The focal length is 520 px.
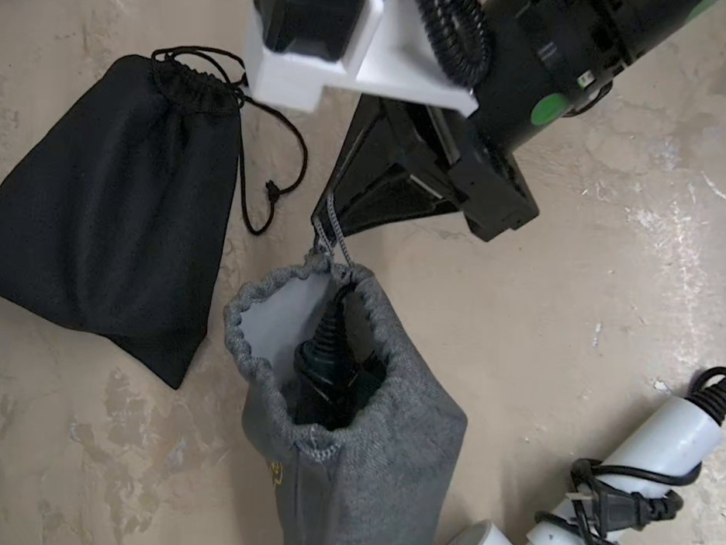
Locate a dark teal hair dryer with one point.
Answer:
(329,374)

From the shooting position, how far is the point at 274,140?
1.432 feet

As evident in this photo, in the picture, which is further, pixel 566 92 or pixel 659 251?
pixel 659 251

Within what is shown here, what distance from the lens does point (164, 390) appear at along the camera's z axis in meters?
0.410

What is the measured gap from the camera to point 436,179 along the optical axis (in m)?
0.257

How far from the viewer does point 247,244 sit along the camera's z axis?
0.422 metres

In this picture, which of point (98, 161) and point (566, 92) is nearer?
point (566, 92)

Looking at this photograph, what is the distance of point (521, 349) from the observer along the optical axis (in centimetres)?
37.6

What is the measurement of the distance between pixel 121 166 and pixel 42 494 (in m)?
0.274

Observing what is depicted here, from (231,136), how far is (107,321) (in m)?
0.157

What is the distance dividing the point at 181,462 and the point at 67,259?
17.0 cm

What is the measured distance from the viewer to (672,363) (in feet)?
1.183

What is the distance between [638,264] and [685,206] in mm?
46

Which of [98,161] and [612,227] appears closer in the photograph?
[98,161]

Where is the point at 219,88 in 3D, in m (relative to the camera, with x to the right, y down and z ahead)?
(-0.107, -0.123, 0.388)

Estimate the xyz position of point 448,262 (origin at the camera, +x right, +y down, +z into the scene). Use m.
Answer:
(0.060, -0.005, 0.395)

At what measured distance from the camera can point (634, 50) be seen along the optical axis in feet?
0.759

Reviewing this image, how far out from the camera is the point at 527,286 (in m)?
0.384
